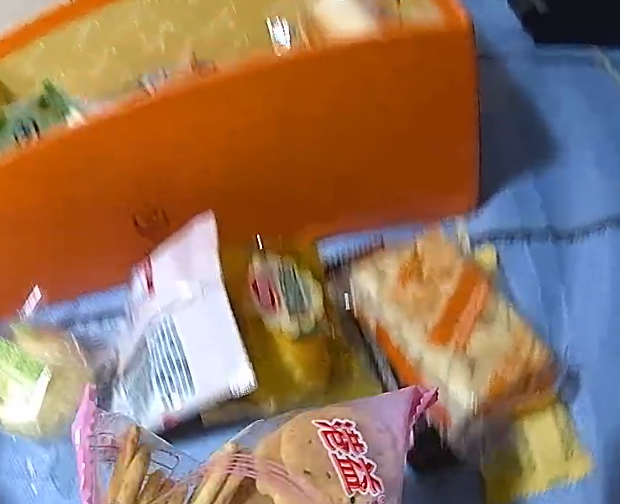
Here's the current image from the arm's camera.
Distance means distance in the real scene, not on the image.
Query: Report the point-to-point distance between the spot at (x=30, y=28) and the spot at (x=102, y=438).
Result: 38.9 centimetres.
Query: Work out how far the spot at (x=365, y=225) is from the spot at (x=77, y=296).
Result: 18.0 centimetres.
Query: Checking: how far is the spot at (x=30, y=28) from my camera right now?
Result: 36.2 centimetres.
